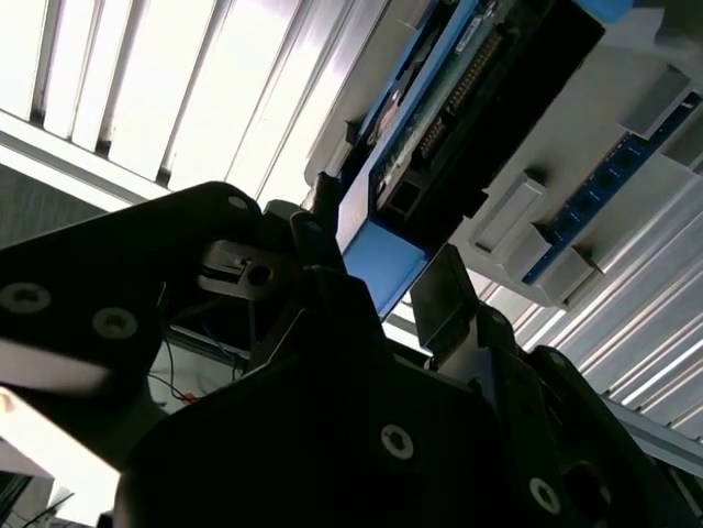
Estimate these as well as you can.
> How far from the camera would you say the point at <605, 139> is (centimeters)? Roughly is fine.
25
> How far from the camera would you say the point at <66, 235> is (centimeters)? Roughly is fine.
8
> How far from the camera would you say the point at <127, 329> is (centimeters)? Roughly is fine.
7
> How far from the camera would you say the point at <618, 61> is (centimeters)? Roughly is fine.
23
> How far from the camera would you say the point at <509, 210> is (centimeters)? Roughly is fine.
27
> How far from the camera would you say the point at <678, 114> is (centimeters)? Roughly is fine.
23
